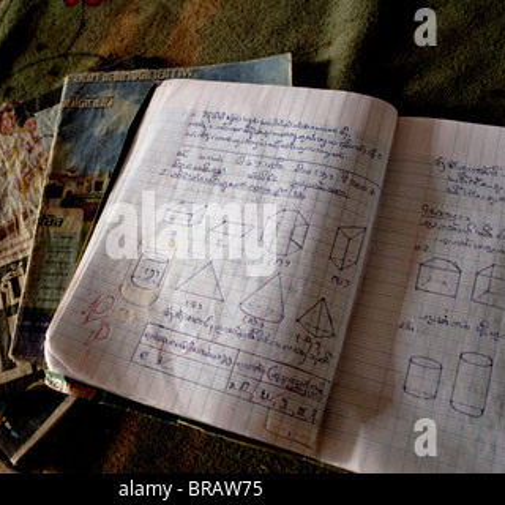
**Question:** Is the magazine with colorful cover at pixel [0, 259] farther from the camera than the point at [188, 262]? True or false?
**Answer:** true

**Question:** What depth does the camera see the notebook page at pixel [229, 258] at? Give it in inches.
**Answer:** 12.0 inches

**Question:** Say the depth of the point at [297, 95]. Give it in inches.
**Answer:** 13.0 inches

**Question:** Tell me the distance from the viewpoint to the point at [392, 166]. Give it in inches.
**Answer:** 12.6 inches

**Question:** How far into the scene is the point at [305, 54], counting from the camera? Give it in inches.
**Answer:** 16.0 inches

